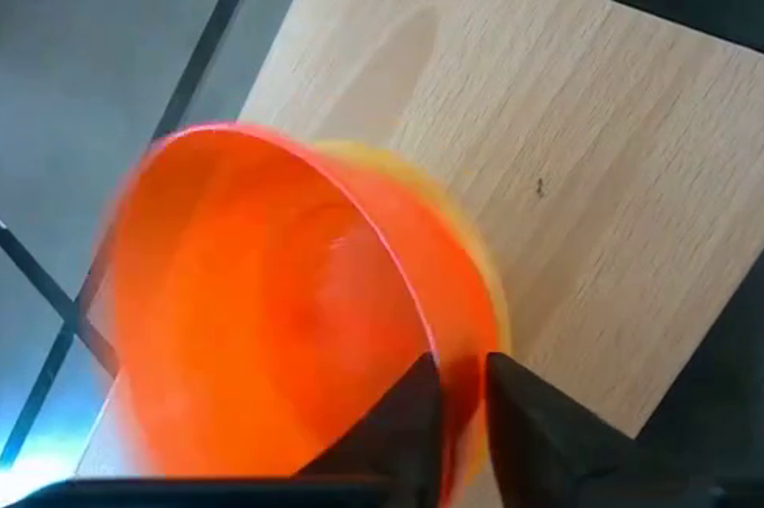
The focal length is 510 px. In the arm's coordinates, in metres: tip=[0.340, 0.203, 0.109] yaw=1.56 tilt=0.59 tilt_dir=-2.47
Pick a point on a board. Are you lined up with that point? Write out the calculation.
Board: at (619, 186)
Where the gripper would land: (525, 360)
Error right in the image ≈ 0.031 m
Error up in the image ≈ 0.055 m
Image right, in the arm's axes = (cos(yaw), sin(yaw)) = (cos(1.56), sin(1.56)) = (0.011, 1.000)
Image up, in the arm's axes = (-sin(yaw), cos(yaw)) = (-1.000, 0.011)
Move = error right * image right + error up * image up = 0.031 * (0.011, 1.000) + 0.055 * (-1.000, 0.011) = (-0.055, 0.032) m
Goal = tip + move = (0.340, 0.203) + (-0.055, 0.032) = (0.285, 0.235) m
Distance to move = sqrt((-0.055)^2 + 0.032^2) = 0.064 m
Lined up (within 0.02 m)? 0.064 >= 0.02, so no
